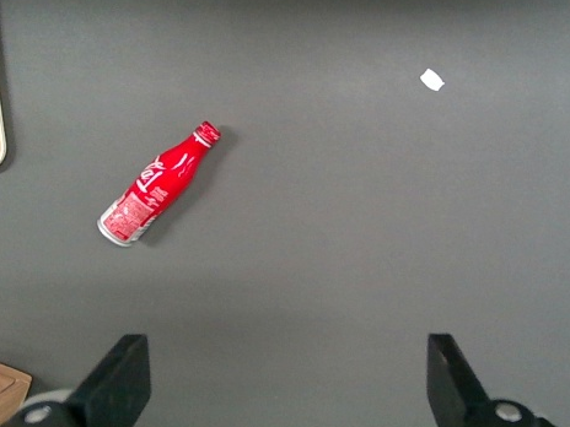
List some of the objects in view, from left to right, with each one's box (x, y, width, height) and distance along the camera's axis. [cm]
- red bottle: [97, 121, 124, 126], 54.4 cm
- white paper piece: [420, 69, 25, 22], 57.7 cm

